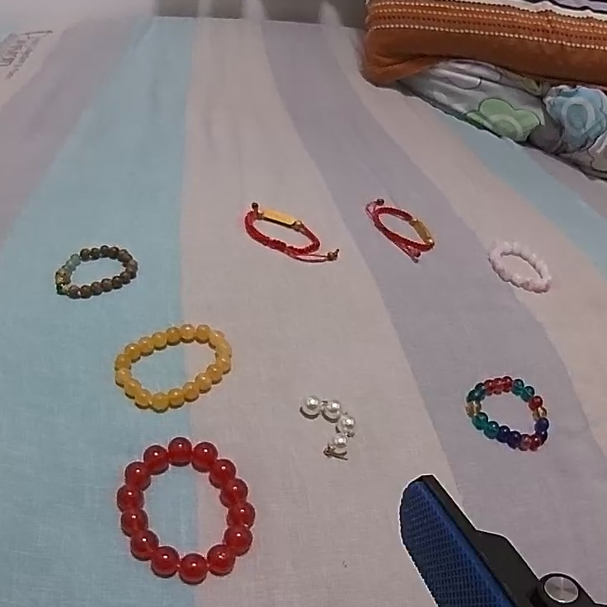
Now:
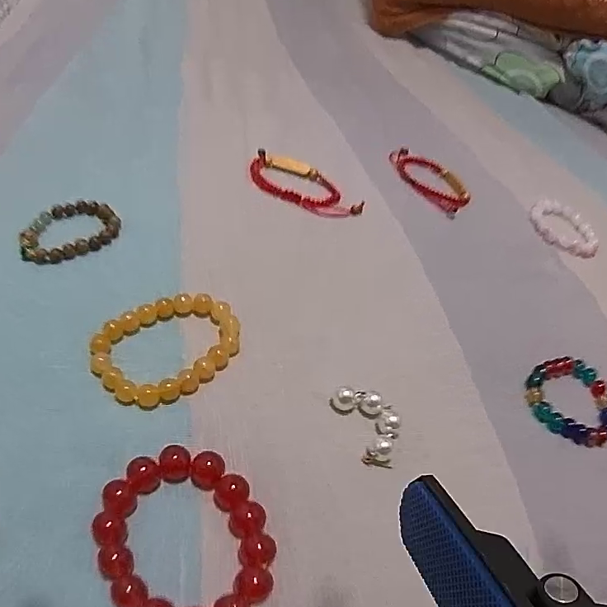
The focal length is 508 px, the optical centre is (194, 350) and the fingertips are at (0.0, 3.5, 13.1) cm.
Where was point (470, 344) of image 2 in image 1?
[421, 365]
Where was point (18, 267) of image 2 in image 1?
[55, 299]
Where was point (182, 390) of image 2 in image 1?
[186, 398]
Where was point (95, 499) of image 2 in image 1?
[118, 476]
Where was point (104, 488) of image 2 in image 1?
[126, 468]
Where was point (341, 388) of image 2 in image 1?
[309, 398]
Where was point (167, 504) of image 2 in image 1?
[173, 480]
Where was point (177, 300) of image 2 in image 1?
[183, 329]
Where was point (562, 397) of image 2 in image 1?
[499, 409]
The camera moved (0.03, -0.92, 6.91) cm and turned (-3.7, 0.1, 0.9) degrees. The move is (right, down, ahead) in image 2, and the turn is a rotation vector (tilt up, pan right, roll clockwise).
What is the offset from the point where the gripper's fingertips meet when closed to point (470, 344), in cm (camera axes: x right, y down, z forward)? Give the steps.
In image 1: (421, 365)
Lens distortion: too large to triangulate
Depth ~ 25.2 cm
Right of the camera ~ 15.3 cm
Down from the camera ~ -0.3 cm
Offset = (right, down, depth) - fingertips = (15.3, -0.3, 25.2) - (0.0, 3.5, 13.1) = (15.3, -3.8, 12.1) cm
Is that point where the fingertips would close? no
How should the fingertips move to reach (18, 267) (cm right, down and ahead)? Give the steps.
In image 1: (55, 299)
Lens distortion: too large to triangulate
Depth ~ 27.8 cm
Right of the camera ~ -10.2 cm
Down from the camera ~ -4.8 cm
Offset = (right, down, depth) - fingertips = (-10.2, -4.8, 27.8) - (0.0, 3.5, 13.1) = (-10.2, -8.3, 14.7) cm
Is that point where the fingertips would close? no
